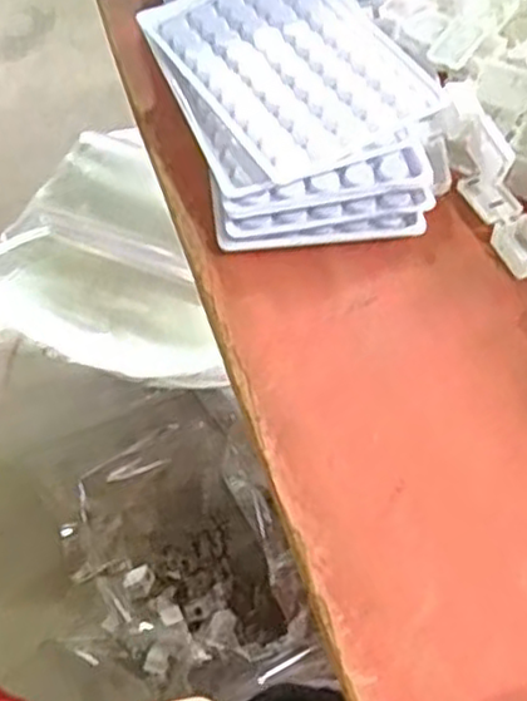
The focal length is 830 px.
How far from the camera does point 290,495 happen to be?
12.18 inches

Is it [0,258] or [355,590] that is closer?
[355,590]

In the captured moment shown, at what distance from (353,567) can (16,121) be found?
3.356 ft

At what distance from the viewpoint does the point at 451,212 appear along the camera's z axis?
37.8 cm

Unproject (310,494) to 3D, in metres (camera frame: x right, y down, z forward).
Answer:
(0.017, 0.052, 0.310)

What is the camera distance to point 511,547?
0.985 ft

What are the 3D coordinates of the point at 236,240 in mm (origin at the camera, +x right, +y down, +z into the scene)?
(-12, -48, 358)

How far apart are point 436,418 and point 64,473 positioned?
1.844 ft

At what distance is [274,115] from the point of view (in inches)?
14.31

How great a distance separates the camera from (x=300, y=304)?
13.94 inches

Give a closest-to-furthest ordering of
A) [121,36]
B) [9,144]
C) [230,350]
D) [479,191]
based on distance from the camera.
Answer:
[230,350], [479,191], [121,36], [9,144]

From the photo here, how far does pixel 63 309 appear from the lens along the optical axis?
30.62 inches

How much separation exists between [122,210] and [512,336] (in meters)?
0.55

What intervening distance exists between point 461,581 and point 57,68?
43.14 inches

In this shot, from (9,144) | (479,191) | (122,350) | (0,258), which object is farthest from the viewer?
(9,144)

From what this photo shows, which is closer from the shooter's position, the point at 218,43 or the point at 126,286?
the point at 218,43

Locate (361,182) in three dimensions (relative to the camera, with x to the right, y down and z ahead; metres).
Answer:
(0.044, -0.076, 0.367)

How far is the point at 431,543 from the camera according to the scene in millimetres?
300

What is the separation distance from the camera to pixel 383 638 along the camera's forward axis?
0.933 ft

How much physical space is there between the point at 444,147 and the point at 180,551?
0.52m

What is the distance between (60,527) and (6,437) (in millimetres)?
113

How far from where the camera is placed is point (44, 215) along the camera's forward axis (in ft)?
2.74

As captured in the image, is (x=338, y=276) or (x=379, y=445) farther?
(x=338, y=276)
